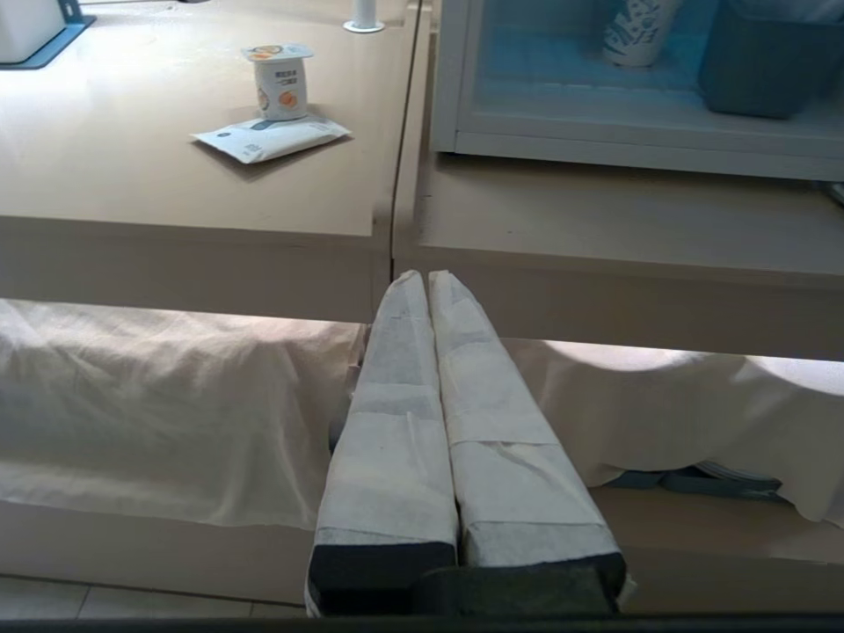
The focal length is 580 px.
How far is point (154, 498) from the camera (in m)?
0.813
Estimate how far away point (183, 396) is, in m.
0.774
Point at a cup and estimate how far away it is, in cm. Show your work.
Location: (281, 82)
Endpoints: (277, 45), (282, 119)
Apparent span = sqrt((282 - 277)^2 + (119 - 45)^2) = 74 px
Physical span: about 6.7 cm
Distance = focal length * physical span / apparent span = 580 * 6.7 / 74 = 52.5 cm
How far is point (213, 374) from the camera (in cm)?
75.8
